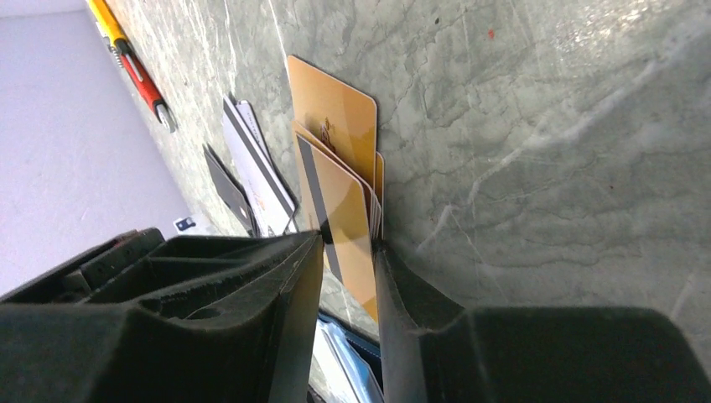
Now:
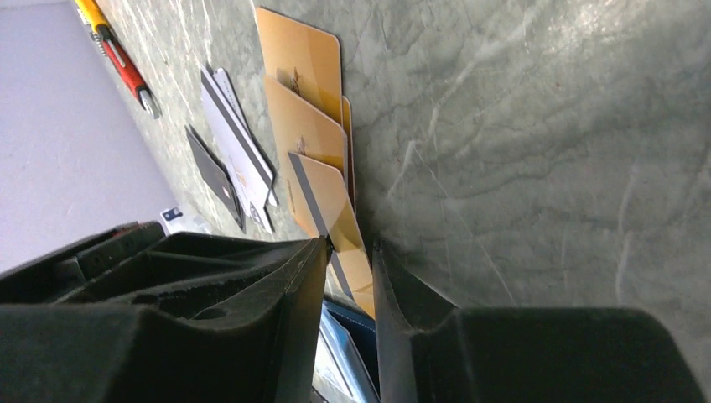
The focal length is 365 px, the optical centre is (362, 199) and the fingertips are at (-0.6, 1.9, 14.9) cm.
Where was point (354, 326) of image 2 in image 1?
[374, 359]
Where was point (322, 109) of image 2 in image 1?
[353, 159]
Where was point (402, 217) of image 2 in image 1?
[433, 270]
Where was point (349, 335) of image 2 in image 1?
[370, 369]
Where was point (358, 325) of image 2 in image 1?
[377, 358]
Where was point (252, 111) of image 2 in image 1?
[276, 144]
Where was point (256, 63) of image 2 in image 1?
[283, 103]
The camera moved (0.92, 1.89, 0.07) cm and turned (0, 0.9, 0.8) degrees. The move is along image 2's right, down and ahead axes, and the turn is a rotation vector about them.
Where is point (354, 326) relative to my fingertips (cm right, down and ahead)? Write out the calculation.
Match in image 1: (374, 359)
Lens distortion: small
Without the rotation = (374, 359) rotated by (0, -0.9, -0.8) degrees = (370, 359)
Disparity in y = 359 − 326 = 33 px
Pixels from centre = 359 − 199 = 160 px
Depth = (focal length × move down − pixels from centre × move ahead) / disparity = (365 × 1.89 − 160 × 0.07) / 33 = (689.85 − 11.2) / 33 = 678.65 / 33 = 20.6 cm
Right of the camera = (x − centre x) × depth / focal length = (354 − 362) × 20.6 / 365 = -0.5 cm
Down from the camera = (y − centre y) × depth / focal length = (326 − 199) × 20.6 / 365 = 7.2 cm
Offset = (right, down, depth) − fingertips = (-0.5, 7.2, 20.6) − (-0.6, 1.9, 14.9) = (0.1, 5.3, 5.7) cm
Would the fingertips close on that exact spot? no
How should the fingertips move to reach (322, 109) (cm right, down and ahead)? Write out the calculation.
Match in image 1: (353, 159)
Lens distortion: small
Without the rotation = (353, 159) rotated by (0, -0.9, -0.8) degrees = (347, 159)
Disparity in y = 159 − 109 = 50 px
Pixels from centre = 159 − 199 = -40 px
Depth = (focal length × move down − pixels from centre × move ahead) / disparity = (365 × 1.89 − (-40) × 0.07) / 50 = (689.85 − (-2.8)) / 50 = 692.65 / 50 = 13.9 cm
Right of the camera = (x − centre x) × depth / focal length = (322 − 362) × 13.9 / 365 = -1.5 cm
Down from the camera = (y − centre y) × depth / focal length = (109 − 199) × 13.9 / 365 = -3.4 cm
Offset = (right, down, depth) − fingertips = (-1.5, -3.4, 13.9) − (-0.6, 1.9, 14.9) = (-0.9, -5.3, -1.0) cm
Would the fingertips close on that exact spot? no
